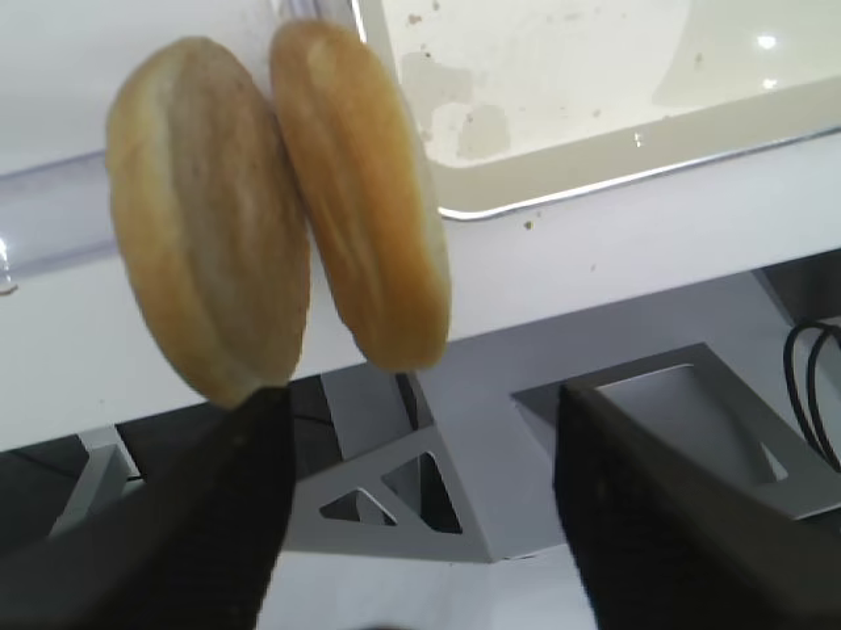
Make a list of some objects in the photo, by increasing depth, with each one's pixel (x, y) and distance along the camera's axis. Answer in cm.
- bread roll: [355, 150], 13.2 cm
- bread roll: [208, 217], 14.1 cm
- clear plastic container: [63, 64], 19.7 cm
- clear plastic container: [522, 103], 21.9 cm
- gray metal frame: [308, 530], 30.4 cm
- gray metal frame: [810, 487], 31.4 cm
- gray metal frame: [103, 481], 105.0 cm

